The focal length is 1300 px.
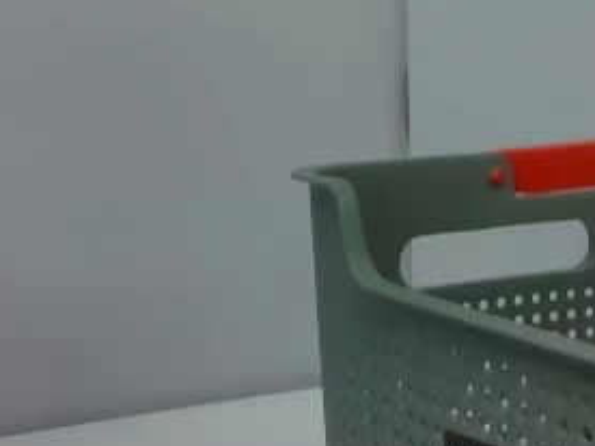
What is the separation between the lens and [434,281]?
979mm

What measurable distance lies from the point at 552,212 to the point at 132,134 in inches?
14.08

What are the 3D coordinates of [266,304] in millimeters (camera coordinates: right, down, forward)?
(-23, 60, 956)

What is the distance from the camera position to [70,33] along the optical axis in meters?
0.89

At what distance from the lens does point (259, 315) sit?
95.5 centimetres

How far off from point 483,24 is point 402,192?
298mm

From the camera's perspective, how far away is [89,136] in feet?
2.95

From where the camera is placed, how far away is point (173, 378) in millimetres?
938

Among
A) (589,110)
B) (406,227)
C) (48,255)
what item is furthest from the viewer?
(48,255)

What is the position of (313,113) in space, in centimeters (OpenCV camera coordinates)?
(1.2, -8.1, 95.2)

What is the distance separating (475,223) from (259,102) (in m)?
0.33

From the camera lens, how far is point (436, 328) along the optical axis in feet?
1.53

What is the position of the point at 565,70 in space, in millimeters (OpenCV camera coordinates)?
(166, -95, 808)

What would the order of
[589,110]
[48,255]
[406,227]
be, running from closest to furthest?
1. [406,227]
2. [589,110]
3. [48,255]

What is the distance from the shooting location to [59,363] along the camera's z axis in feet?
2.99

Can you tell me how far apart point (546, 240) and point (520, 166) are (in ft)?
0.71

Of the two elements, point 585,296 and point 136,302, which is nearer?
point 585,296

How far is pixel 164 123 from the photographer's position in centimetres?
91.5

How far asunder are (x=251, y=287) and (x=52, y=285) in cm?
14.3

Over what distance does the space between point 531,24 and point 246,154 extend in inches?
8.96

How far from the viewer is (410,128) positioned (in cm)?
97.5

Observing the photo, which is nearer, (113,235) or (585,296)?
(585,296)
